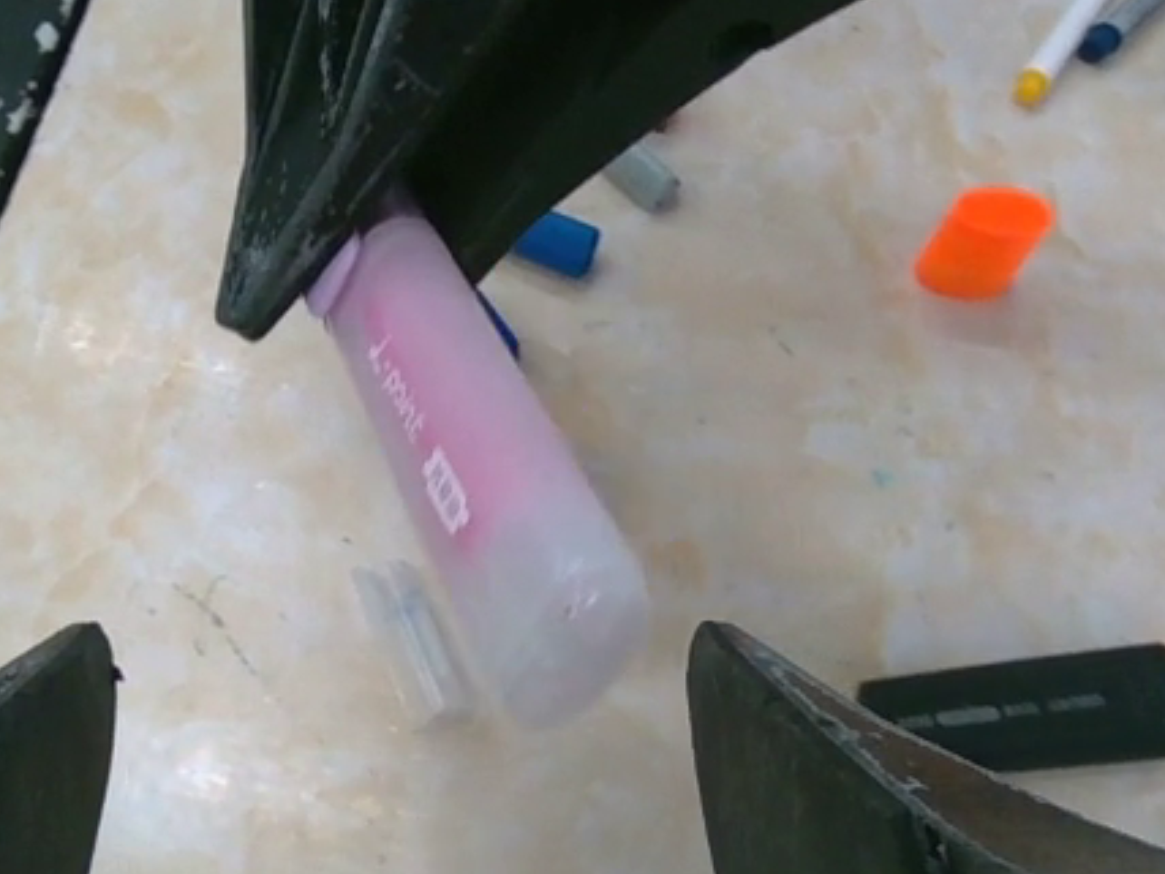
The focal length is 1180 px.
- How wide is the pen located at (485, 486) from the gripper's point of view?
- ~0.021 m
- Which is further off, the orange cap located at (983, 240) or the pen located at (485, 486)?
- the orange cap
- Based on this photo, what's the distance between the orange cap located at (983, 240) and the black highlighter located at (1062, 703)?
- ~0.123 m
